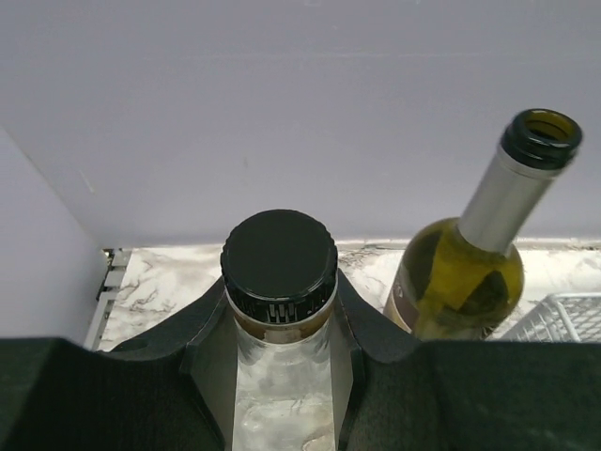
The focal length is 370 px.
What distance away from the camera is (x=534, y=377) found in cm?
3.2

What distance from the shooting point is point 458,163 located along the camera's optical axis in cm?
38.2

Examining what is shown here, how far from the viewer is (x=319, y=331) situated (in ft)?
0.36

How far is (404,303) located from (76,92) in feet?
1.04

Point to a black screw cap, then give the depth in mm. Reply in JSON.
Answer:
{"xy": [279, 262], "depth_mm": 91}

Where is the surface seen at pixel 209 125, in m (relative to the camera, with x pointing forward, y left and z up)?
(0.342, 0.087, 0.097)

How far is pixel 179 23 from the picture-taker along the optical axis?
27.0 cm

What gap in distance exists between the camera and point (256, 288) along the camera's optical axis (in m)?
0.09

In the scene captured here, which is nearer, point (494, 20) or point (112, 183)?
point (494, 20)

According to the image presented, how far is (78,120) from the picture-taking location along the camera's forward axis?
0.33m

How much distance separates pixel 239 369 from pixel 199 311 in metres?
0.05

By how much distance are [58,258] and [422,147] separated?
40.5cm

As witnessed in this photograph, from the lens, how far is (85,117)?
0.33 meters

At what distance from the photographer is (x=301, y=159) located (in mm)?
376

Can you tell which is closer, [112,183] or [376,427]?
[376,427]

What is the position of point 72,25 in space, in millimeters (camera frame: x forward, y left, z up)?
(269, 171, 151)

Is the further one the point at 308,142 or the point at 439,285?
the point at 308,142

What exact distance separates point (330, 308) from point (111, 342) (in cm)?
37.1
